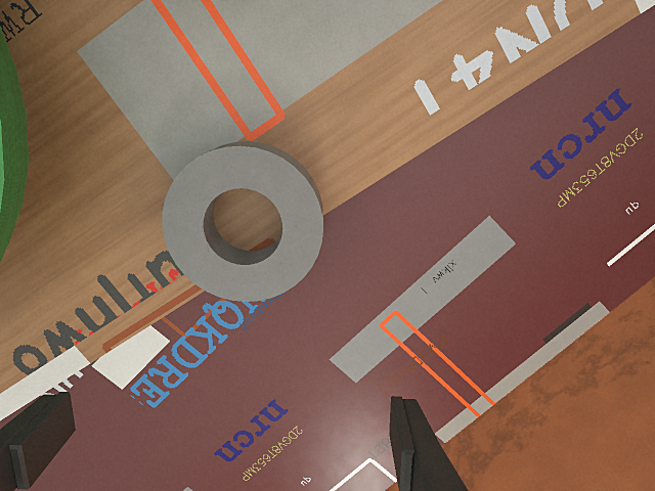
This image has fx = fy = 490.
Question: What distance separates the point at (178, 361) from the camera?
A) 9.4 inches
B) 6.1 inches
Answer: A) 9.4 inches

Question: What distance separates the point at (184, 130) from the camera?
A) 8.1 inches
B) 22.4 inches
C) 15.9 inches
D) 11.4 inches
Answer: A) 8.1 inches

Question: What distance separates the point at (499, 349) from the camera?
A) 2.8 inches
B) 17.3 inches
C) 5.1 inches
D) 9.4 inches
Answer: D) 9.4 inches

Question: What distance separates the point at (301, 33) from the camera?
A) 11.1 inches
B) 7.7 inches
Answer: B) 7.7 inches

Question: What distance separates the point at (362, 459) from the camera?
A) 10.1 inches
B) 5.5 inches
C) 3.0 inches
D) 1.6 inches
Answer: A) 10.1 inches

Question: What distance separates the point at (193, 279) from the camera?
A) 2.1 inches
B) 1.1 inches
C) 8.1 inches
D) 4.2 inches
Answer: C) 8.1 inches

